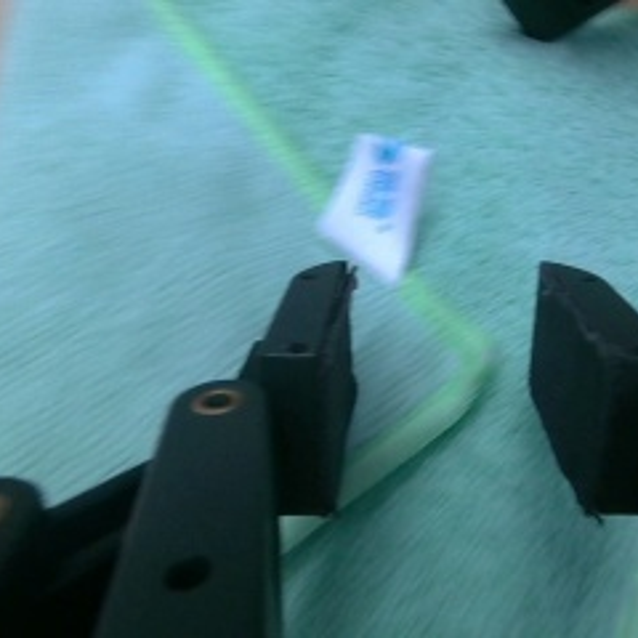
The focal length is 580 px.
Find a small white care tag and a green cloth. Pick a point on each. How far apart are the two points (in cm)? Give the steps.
Small white care tag: at (370, 219), depth ≈ 14.7 cm
Green cloth: at (182, 110), depth ≈ 16.2 cm
Offset across the image ≈ 6.4 cm
Depth offset = 16.2 − 14.7 = 1.5 cm
Distance = √(offset across the image² + depth offset²) = √(6.4² + 1.5²) = 6.6 cm
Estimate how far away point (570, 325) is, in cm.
8.7
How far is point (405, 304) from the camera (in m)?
0.14
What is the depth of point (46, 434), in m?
0.12
